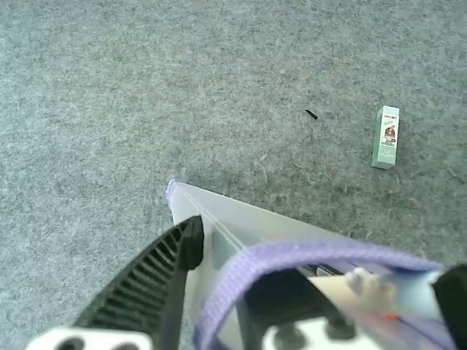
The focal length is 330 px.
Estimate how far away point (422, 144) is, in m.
0.29
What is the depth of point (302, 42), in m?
0.28
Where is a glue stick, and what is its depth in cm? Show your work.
Location: (386, 137)
Endpoints: (382, 169), (389, 106)
Size in pixels = sqrt((389 - 382)**2 + (169 - 106)**2) = 63 px
Actual size ~ 5.3 cm
Depth = focal length * actual size / size in pixels = 330 * 5.3 / 63 = 27.8 cm
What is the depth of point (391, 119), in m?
0.28
